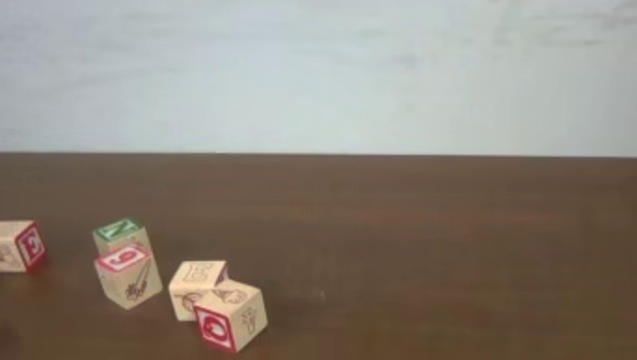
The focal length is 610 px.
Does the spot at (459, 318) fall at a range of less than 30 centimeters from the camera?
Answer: no
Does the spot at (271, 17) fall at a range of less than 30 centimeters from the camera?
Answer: no
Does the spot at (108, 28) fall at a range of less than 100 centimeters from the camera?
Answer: yes
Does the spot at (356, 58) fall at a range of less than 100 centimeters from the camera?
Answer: yes
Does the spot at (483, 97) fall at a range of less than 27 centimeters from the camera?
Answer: no
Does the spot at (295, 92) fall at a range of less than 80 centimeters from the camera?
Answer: yes
